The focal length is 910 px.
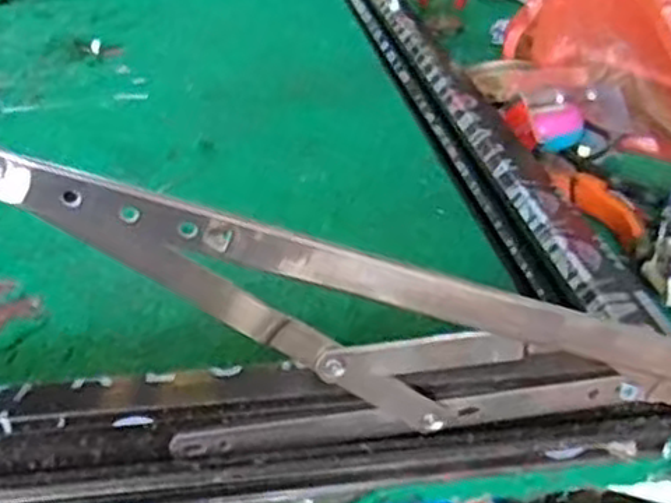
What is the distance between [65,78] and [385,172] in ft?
1.438

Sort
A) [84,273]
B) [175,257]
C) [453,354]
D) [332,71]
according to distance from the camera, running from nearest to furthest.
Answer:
[175,257], [453,354], [84,273], [332,71]

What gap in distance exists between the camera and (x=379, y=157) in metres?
0.760

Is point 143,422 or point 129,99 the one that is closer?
point 143,422

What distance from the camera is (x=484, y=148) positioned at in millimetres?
599

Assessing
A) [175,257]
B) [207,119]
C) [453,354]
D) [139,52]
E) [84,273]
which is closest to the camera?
[175,257]

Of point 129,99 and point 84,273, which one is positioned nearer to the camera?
point 84,273

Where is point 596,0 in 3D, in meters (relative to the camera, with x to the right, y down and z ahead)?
(0.226, -0.217, 0.803)

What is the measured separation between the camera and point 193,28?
116.4cm

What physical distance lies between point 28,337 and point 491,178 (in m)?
0.296

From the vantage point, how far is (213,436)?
375mm

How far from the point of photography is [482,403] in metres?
0.381

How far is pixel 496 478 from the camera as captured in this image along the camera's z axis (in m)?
0.434

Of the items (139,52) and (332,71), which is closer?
(332,71)

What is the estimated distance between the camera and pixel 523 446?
38.7 cm

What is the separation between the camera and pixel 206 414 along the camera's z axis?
14.59 inches

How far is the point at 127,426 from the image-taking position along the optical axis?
0.370 m

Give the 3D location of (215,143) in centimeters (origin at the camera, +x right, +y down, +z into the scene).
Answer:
(-10.5, -9.5, 79.9)

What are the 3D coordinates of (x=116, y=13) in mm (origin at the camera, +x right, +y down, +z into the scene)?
(-289, -313, 1206)

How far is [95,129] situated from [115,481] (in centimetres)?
52.4

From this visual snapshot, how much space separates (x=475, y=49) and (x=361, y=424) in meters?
0.749

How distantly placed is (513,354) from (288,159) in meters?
0.423

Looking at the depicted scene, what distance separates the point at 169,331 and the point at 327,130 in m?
0.332
